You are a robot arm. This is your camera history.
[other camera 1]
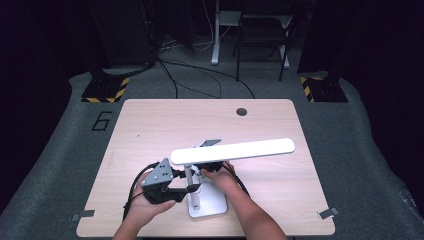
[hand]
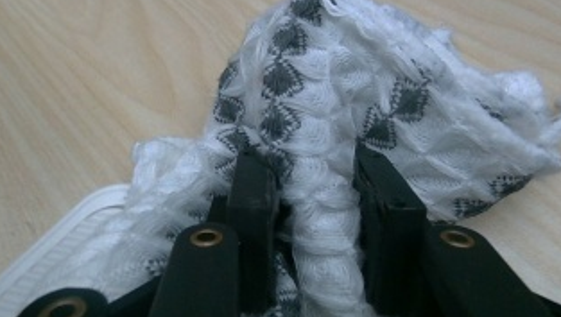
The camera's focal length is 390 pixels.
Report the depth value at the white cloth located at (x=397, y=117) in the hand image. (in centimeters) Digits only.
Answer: 8.2
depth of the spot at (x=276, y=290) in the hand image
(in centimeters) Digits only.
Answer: 7.7
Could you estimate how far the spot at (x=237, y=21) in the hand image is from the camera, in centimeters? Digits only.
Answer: 15.7
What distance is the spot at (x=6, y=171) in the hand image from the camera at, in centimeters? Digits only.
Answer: 13.3
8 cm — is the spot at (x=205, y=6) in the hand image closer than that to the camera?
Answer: Nope
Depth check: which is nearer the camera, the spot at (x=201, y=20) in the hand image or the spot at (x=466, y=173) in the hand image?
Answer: spot at (x=466, y=173) in the hand image
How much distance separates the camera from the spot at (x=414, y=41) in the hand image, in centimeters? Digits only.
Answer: 7.9
